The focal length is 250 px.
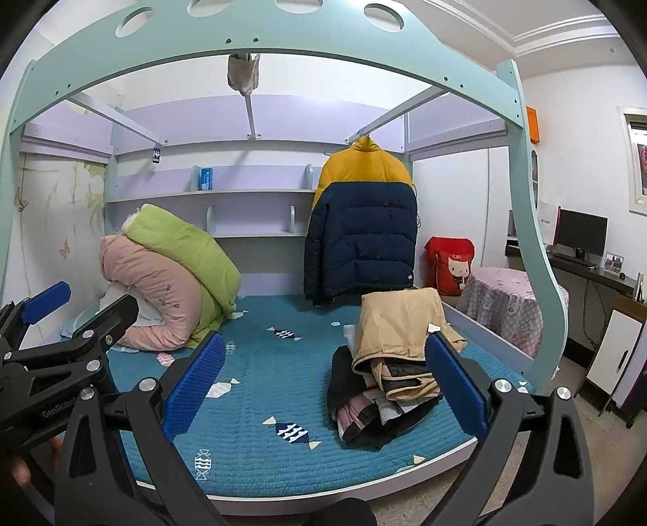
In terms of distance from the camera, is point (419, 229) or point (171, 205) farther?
point (419, 229)

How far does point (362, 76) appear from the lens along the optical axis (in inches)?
49.44

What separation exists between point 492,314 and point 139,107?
221.7cm

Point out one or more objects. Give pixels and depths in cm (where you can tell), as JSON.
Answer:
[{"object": "red cat bag", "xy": [451, 265], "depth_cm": 152.6}, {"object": "monitor", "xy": [582, 234]}, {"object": "tan garment", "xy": [398, 331], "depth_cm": 53.4}, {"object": "covered round table", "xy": [502, 307], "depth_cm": 82.7}]

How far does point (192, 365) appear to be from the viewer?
82 millimetres

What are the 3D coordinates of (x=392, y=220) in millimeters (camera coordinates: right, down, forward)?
(332, -205, 1155)

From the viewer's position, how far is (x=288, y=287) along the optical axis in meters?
1.500

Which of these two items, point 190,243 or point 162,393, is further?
point 190,243

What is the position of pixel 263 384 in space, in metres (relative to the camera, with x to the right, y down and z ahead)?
(-0.192, 0.388, 0.720)

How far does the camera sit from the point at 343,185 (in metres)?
1.089

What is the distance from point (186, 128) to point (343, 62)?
1.051 meters

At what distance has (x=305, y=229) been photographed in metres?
1.391

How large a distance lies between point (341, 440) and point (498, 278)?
3.265 feet

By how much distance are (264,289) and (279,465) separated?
44.15 inches

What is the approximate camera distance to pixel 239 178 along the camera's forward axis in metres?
1.283

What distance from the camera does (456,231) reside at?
1707mm

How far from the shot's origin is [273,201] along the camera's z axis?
1332 millimetres

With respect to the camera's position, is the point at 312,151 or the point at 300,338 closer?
the point at 300,338
